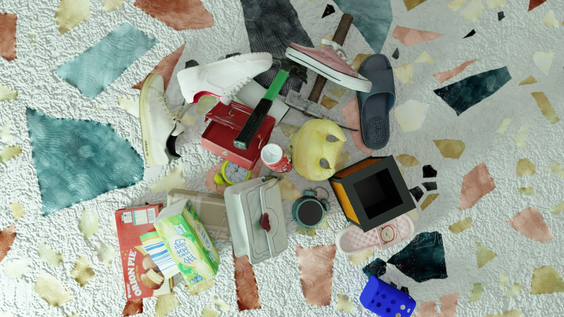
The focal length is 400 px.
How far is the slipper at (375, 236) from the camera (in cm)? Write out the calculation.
Edge pixels: (335, 243), (414, 227)
Actual span across the view ~ 21.9 cm
Span in pixels = sqrt((414 - 335)**2 + (243 - 227)**2) = 81 px
Distance from the camera = focal length * actual span / span in pixels = 400 * 21.9 / 81 = 108.1 cm
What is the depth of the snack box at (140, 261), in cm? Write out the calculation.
Edge pixels: (138, 207), (150, 297)
Actual span across the view ~ 23.9 cm
Span in pixels = sqrt((150 - 138)**2 + (297 - 207)**2) = 91 px
Distance from the camera = focal length * actual span / span in pixels = 400 * 23.9 / 91 = 105.1 cm
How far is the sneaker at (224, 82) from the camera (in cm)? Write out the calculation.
Edge pixels: (180, 87), (272, 63)
Actual span across the view ~ 23.5 cm
Span in pixels = sqrt((272 - 180)**2 + (87 - 63)**2) = 95 px
Distance from the camera = focal length * actual span / span in pixels = 400 * 23.5 / 95 = 98.9 cm
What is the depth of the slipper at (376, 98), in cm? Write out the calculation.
Edge pixels: (373, 54), (380, 148)
Actual span across the view ~ 25.6 cm
Span in pixels = sqrt((380 - 373)**2 + (148 - 54)**2) = 94 px
Distance from the camera = focal length * actual span / span in pixels = 400 * 25.6 / 94 = 108.9 cm
